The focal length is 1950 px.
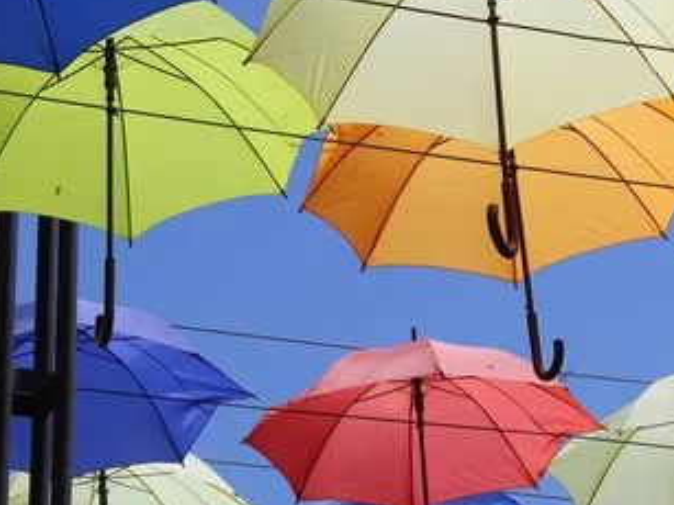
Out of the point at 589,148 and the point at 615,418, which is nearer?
the point at 589,148

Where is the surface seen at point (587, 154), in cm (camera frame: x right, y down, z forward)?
(98, -38, 765)

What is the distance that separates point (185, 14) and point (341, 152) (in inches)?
47.6

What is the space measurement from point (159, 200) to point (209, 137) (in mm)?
300

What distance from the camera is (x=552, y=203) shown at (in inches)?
305

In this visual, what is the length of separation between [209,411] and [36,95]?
6.39 ft

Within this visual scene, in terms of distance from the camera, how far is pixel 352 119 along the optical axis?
21.9ft

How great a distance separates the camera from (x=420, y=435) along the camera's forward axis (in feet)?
27.2

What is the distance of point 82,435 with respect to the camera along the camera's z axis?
819 centimetres

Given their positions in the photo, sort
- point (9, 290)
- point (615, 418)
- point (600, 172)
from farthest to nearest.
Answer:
point (615, 418) → point (600, 172) → point (9, 290)

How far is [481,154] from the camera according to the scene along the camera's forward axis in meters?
7.88

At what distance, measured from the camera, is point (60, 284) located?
21.9 feet

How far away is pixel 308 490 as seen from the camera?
8.73m

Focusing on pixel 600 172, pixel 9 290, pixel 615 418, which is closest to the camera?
pixel 9 290

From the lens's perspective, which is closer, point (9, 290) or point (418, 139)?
point (9, 290)

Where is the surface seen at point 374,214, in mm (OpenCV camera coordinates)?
(151, -156, 7889)

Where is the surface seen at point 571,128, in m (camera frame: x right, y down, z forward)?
(0.92, -0.49, 7.64)

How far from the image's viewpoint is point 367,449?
8900 millimetres

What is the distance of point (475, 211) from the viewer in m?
7.87

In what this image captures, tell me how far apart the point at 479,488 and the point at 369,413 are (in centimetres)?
61

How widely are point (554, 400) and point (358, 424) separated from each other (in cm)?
90

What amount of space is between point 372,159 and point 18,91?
1.61 m

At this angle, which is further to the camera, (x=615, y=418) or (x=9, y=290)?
(x=615, y=418)
